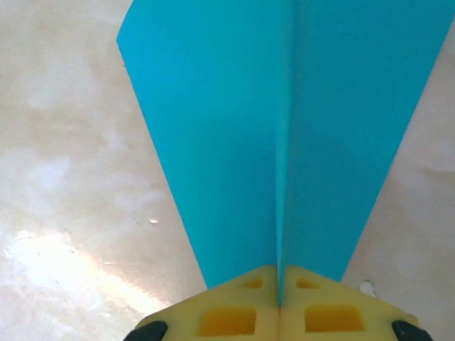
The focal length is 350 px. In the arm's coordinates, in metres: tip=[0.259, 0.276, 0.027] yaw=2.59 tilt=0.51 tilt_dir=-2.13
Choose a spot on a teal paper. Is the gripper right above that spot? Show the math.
Teal paper: at (279, 53)
Spot straight below the gripper: (276, 266)
Error right in the picture ≈ 0.002 m
Error up in the picture ≈ 0.068 m
Picture right, in the arm's axes = (cos(yaw), sin(yaw)) = (cos(2.59), sin(2.59)) = (-0.852, 0.524)
Picture up, in the arm's axes = (-sin(yaw), cos(yaw)) = (-0.524, -0.852)
Move = error right × picture right + error up × picture up = 0.002 × (-0.852, 0.524) + 0.068 × (-0.524, -0.852) = (-0.037, -0.057) m
Target = tip + move = (0.259, 0.276) + (-0.037, -0.057) = (0.222, 0.219) m
Distance to move = √((-0.037)² + (-0.057)²) = 0.068 m
Lined up (within 0.02 m)? 0.068 ≥ 0.02, so no
